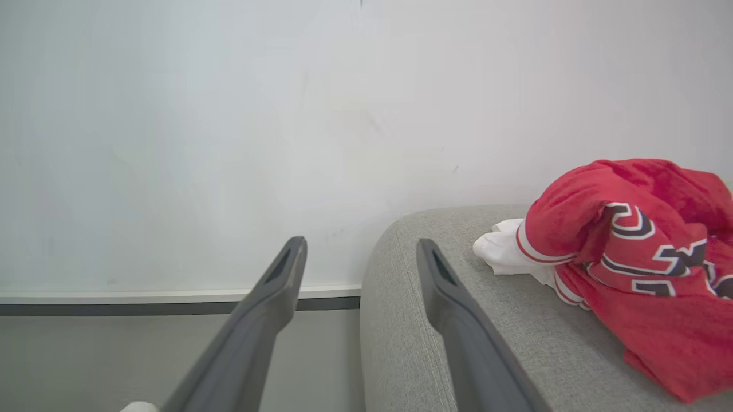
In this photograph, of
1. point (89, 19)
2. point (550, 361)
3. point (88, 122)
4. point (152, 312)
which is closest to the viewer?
point (550, 361)

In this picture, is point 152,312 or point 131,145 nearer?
point 131,145

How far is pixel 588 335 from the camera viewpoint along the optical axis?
196mm

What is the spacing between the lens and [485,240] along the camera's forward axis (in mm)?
264

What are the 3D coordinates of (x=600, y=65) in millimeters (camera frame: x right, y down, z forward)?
(390, -267, 435)

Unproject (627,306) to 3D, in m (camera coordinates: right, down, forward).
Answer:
(0.165, 0.050, 0.166)

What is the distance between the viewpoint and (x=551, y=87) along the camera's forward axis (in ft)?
1.480

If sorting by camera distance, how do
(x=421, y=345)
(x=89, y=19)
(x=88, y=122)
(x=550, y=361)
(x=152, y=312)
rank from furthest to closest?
(x=152, y=312)
(x=88, y=122)
(x=89, y=19)
(x=421, y=345)
(x=550, y=361)

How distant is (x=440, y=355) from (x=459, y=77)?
41.3 centimetres

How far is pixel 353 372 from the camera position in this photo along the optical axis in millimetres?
535

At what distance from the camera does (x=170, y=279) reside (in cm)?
59.3

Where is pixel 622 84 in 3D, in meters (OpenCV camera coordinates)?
(0.445, -0.246, 0.452)

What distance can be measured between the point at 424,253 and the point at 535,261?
161mm

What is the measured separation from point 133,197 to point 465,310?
0.613 meters

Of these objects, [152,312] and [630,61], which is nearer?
[630,61]

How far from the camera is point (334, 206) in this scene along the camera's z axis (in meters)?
0.535

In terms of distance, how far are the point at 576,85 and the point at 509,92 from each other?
117 millimetres

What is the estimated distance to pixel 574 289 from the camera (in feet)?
0.667

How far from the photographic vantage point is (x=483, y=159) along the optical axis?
509mm

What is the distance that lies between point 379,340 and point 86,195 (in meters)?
0.574

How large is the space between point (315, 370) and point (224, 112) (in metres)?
0.485

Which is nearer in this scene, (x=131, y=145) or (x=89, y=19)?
(x=89, y=19)

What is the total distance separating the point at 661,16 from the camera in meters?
0.400
